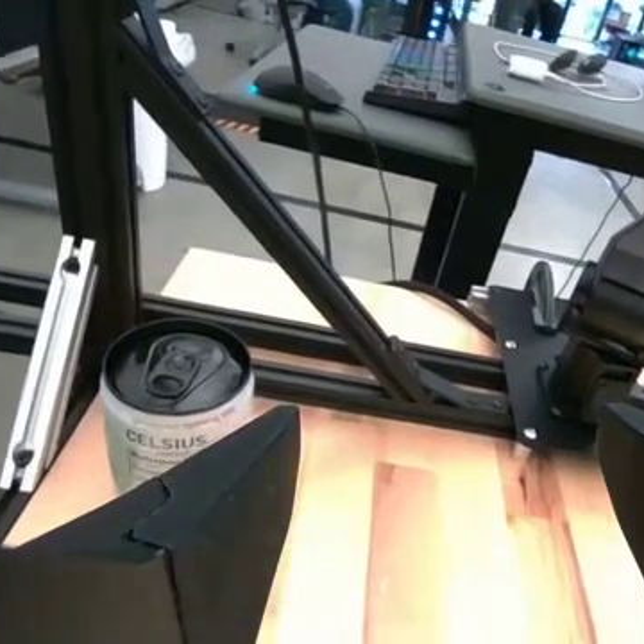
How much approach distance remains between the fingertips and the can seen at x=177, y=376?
10.4 cm.
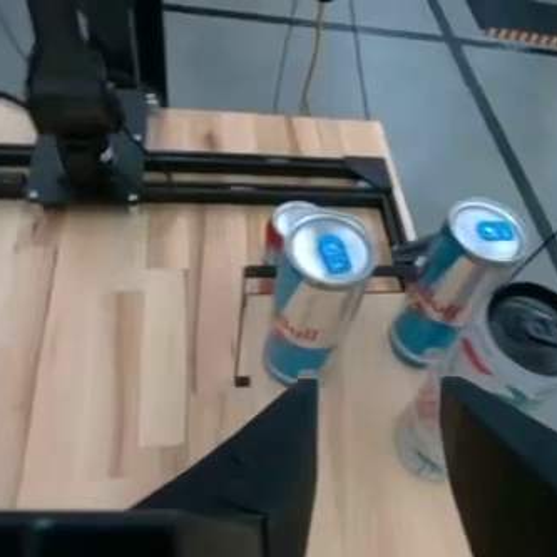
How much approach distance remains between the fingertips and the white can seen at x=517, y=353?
13.4 cm.
